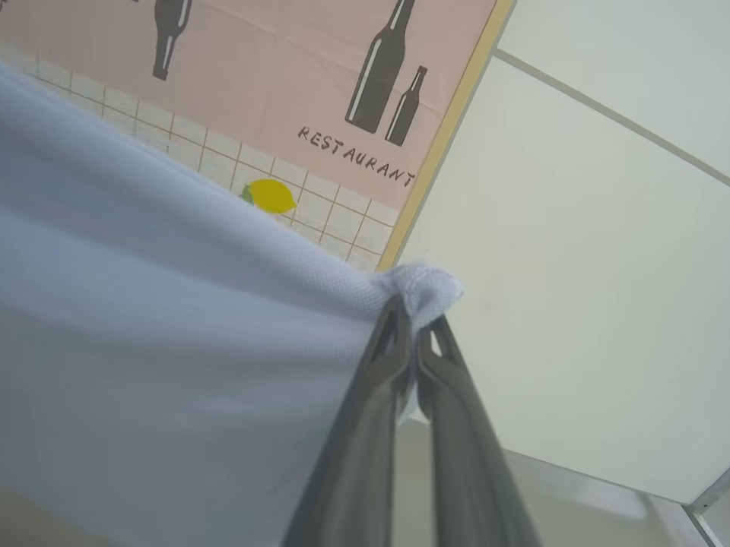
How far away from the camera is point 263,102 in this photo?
526 mm

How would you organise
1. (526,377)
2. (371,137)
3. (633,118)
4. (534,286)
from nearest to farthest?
1. (371,137)
2. (633,118)
3. (534,286)
4. (526,377)

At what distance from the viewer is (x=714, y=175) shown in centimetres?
62.2

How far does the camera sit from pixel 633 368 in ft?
2.605

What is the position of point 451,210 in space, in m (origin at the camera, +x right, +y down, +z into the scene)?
(0.164, -0.119, 0.695)

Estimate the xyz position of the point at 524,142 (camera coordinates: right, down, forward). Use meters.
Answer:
(0.280, -0.230, 0.635)

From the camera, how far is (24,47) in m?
0.523

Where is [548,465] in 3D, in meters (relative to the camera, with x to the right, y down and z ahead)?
(0.490, 0.513, 0.957)

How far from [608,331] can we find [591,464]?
410 millimetres

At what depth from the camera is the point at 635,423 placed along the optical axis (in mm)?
854

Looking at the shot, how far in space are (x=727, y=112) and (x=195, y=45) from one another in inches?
33.76

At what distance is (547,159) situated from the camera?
2.109 feet

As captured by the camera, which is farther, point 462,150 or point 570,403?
point 570,403

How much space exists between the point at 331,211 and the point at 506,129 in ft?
1.108

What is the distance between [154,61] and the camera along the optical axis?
518 mm

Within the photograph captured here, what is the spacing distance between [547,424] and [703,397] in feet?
1.221

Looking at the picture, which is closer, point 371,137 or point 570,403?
point 371,137

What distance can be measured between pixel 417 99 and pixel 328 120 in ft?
0.409

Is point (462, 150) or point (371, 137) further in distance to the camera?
point (462, 150)

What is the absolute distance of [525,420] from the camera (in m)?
0.883

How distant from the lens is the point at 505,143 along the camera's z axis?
0.638 metres

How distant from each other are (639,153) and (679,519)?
3.509ft

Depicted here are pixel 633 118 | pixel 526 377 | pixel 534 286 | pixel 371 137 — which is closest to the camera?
pixel 371 137
